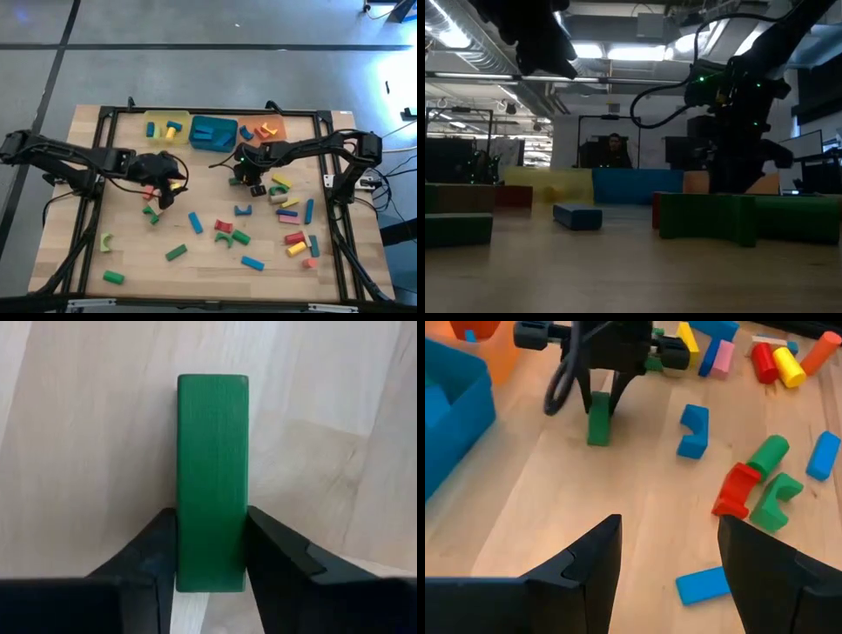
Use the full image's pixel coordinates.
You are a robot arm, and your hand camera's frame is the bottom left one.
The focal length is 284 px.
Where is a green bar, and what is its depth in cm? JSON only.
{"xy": [212, 470], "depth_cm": 9.3}
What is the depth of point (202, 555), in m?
0.09
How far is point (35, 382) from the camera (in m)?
0.10
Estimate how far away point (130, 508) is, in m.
0.11
